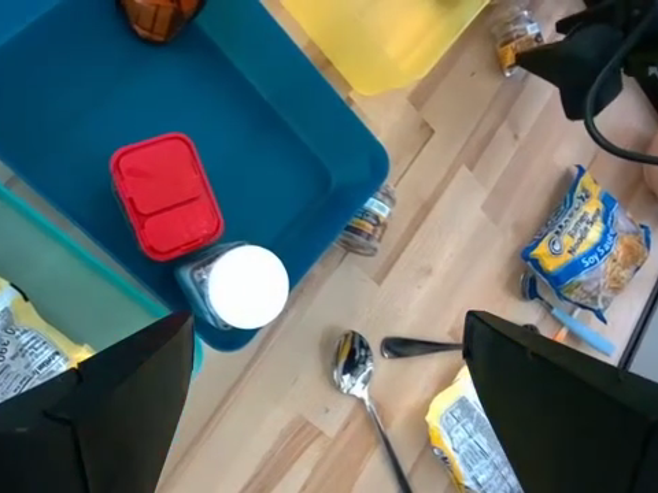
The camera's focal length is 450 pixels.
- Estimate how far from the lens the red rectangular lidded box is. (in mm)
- 246 millimeters
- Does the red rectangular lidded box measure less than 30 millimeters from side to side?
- no
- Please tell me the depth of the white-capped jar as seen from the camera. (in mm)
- 236 millimeters
